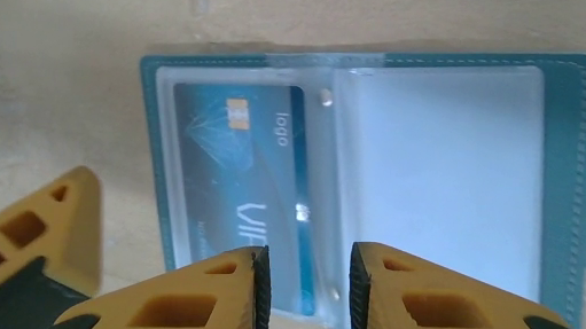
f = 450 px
Input: sideways offset the credit card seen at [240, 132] vs gripper
I need it in centimeters. No need to be exact. Use a full sentence.
Output: The sideways correction needed to align the end effector with the credit card is 3 centimeters to the left.
Input: Report the distance the credit card lies ahead of the fingertips along the gripper's heading. I need it in centimeters. No need to be exact. Use a full sentence.
Output: Looking down the gripper's axis, the fingertips are behind the credit card by 7 centimeters.
